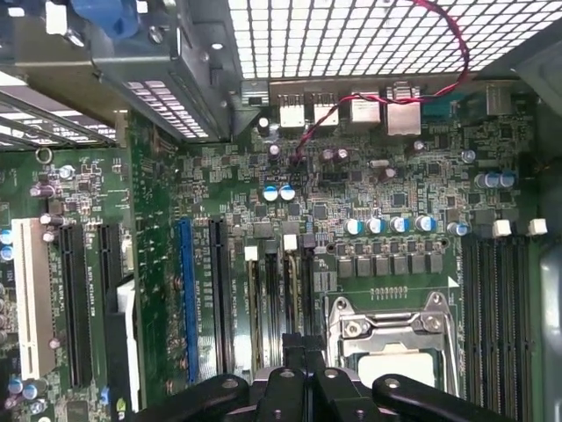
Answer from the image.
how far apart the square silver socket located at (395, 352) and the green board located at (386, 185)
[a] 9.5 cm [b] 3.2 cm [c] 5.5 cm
a
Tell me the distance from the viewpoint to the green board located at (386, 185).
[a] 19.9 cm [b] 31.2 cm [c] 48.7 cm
a
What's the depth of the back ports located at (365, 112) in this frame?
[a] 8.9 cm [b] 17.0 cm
b
